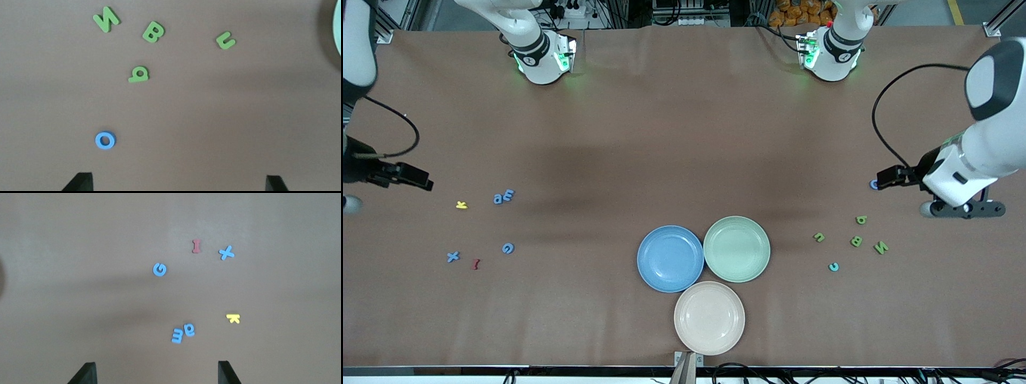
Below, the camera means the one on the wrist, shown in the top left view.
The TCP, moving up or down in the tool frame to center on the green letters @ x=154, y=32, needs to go 4.3 inches up.
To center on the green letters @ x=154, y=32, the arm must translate left.
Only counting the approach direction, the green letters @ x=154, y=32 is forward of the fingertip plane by 12.1 inches.
